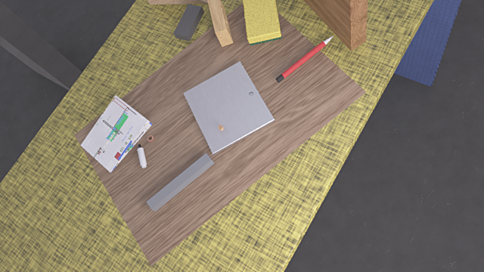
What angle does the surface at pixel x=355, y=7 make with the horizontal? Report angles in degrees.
90°
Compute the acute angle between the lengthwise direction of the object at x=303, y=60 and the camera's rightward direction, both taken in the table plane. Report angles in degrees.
37°
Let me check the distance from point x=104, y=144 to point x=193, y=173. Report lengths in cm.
22.4 centimeters
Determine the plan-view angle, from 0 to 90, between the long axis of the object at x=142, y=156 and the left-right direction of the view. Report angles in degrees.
72°
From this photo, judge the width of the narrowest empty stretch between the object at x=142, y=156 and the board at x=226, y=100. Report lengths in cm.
12.3 centimeters
